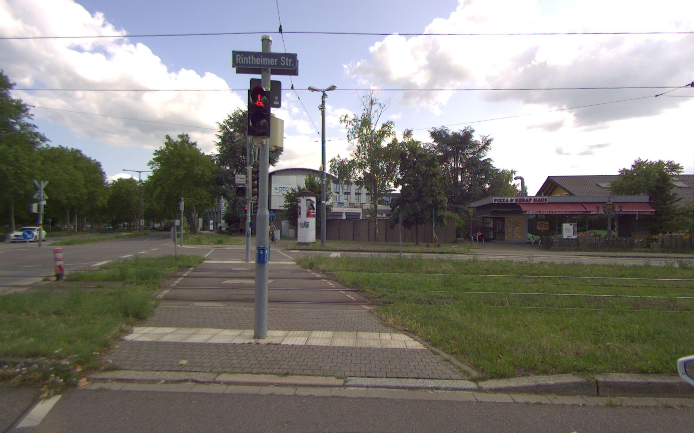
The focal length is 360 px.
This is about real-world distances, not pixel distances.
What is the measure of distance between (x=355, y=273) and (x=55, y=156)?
235 feet

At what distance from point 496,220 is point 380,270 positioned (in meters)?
27.4

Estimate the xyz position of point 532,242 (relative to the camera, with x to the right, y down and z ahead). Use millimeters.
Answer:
(14985, 1857, 29116)

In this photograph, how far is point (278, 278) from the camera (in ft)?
31.1

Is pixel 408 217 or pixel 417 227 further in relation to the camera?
pixel 417 227

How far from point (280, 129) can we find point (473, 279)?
6.87m

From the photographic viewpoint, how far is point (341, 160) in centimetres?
3352

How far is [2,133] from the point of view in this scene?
40.7m

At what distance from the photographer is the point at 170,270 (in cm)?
1076

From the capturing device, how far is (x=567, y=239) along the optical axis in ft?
85.3

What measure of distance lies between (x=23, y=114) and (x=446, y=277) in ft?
172

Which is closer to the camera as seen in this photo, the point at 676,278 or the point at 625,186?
the point at 676,278

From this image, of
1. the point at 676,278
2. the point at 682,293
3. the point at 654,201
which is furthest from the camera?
the point at 654,201

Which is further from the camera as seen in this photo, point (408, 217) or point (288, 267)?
point (408, 217)

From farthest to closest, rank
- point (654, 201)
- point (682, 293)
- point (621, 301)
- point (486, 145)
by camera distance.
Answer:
point (486, 145) → point (654, 201) → point (682, 293) → point (621, 301)

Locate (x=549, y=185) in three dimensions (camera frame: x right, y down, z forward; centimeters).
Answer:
(2431, -391, 4317)

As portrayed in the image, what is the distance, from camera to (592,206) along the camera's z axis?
92.7ft

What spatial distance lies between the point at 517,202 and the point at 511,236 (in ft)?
12.3

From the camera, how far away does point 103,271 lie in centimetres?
955

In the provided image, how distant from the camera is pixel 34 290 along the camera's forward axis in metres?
6.12

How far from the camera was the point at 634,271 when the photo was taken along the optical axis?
36.9ft

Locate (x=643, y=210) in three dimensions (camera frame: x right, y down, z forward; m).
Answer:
(22.85, -0.65, 27.71)

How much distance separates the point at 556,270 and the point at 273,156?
42653 mm
